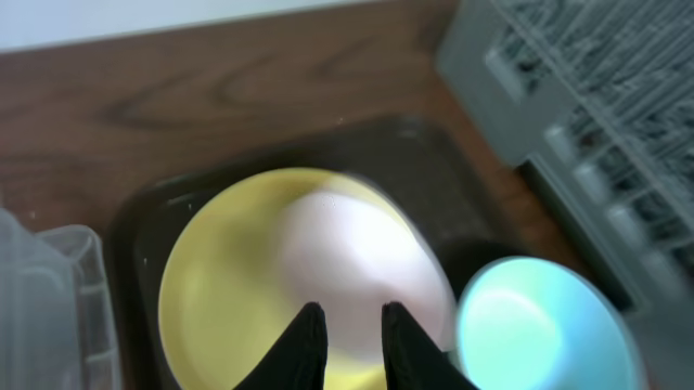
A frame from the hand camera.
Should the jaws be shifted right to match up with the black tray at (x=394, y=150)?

Yes.

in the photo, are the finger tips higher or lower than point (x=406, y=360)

Higher.

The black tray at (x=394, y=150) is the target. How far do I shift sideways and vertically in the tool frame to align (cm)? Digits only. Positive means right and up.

[4.2, -3.6]

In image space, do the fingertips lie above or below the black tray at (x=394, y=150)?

Below.

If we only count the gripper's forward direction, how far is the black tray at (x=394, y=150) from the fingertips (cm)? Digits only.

24.9

